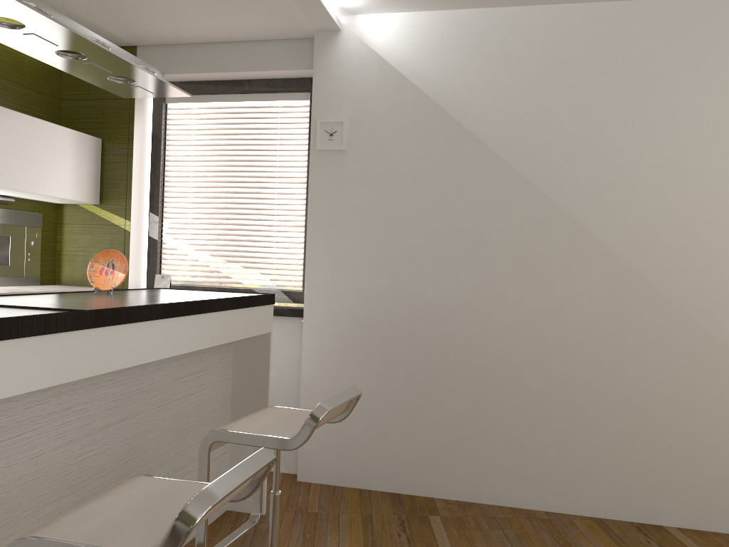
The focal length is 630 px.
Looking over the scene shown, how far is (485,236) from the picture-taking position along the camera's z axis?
351 centimetres

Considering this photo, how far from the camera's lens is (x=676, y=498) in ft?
10.8

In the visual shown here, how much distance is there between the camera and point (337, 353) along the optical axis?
370 cm

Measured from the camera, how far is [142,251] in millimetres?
4284

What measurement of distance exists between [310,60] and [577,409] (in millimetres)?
2553

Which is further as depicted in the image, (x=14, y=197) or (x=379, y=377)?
(x=14, y=197)

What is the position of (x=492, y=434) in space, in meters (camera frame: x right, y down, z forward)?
(0.71, 0.89, 3.50)

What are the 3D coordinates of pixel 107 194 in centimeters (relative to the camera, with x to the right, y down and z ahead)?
(-170, -52, 417)

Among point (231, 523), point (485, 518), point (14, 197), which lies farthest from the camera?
point (14, 197)

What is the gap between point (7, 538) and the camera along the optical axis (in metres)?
1.83

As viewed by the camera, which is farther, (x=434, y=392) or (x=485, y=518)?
(x=434, y=392)

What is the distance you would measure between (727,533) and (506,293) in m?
1.64

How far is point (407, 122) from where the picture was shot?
360 centimetres

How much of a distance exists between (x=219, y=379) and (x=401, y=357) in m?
1.05

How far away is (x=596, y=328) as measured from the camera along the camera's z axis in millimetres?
3375

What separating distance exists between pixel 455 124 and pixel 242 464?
104 inches

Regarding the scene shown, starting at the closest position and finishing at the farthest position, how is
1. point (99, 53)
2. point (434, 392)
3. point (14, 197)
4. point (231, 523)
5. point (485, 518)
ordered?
point (99, 53), point (231, 523), point (485, 518), point (434, 392), point (14, 197)

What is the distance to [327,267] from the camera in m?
3.72

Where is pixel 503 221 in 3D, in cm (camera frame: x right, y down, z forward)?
(77, -29, 348)

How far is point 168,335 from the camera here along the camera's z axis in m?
2.25

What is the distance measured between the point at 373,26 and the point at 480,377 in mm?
2097

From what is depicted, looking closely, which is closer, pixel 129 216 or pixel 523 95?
pixel 523 95

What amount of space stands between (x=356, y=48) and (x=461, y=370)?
6.38 ft
